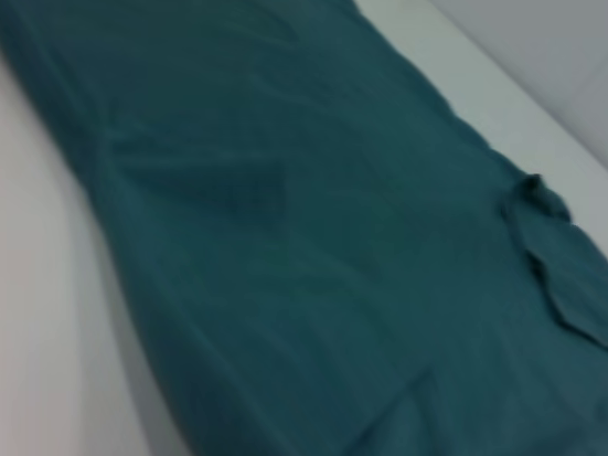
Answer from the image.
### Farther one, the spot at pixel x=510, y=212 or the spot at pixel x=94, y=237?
Probably the spot at pixel x=510, y=212.

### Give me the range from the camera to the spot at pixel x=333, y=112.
0.530 meters from the camera.

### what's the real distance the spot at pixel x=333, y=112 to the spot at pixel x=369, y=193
Best guess: 0.108 meters.

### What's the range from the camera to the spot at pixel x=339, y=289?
It's 0.339 meters away.

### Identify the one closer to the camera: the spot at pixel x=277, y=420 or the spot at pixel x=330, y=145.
The spot at pixel x=277, y=420, by the look of it.

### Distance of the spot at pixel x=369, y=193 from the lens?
The depth is 0.449 meters.

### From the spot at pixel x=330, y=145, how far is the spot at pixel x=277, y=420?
0.265 meters or so.

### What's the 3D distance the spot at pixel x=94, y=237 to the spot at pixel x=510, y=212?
0.383 meters or so.

